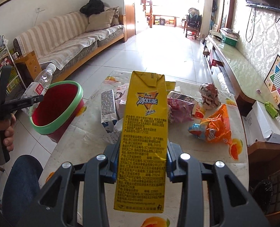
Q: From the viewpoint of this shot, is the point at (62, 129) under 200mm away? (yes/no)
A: No.
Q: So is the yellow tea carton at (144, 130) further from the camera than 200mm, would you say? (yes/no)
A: No.
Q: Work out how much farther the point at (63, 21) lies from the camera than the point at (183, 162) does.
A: Something like 994mm.
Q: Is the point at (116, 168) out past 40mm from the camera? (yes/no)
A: Yes.
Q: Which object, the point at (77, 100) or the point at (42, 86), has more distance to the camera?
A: The point at (77, 100) is more distant.
